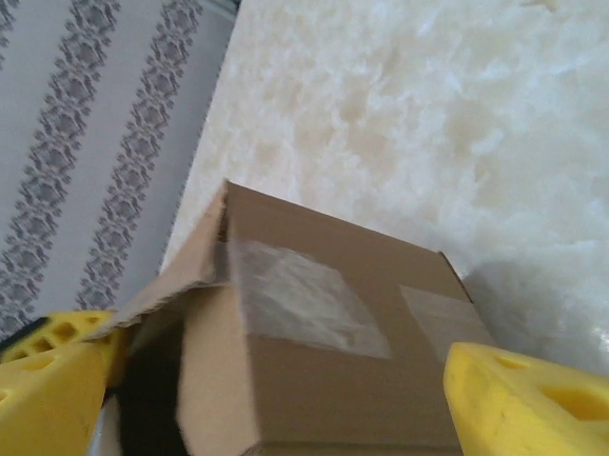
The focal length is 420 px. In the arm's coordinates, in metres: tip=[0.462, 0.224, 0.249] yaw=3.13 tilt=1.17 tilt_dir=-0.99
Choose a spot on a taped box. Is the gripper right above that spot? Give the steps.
Taped box: at (346, 373)
Where the gripper would land: right of the image
Gap right in the image ≈ -0.039 m
Gap up in the image ≈ 0.001 m
Image right, in the arm's axes = (cos(yaw), sin(yaw)) = (cos(3.13), sin(3.13)) = (-1.000, 0.012)
Image up, in the arm's axes = (-sin(yaw), cos(yaw)) = (-0.012, -1.000)
Move = gap right * image right + gap up * image up = -0.039 * (-1.000, 0.012) + 0.001 * (-0.012, -1.000) = (0.039, -0.001) m
Goal = tip + move = (0.462, 0.224) + (0.039, -0.001) = (0.501, 0.223) m
Length of the move = sqrt(0.039^2 + (-0.001)^2) = 0.039 m
Lined up (within 0.02 m)? 0.039 >= 0.02, so no
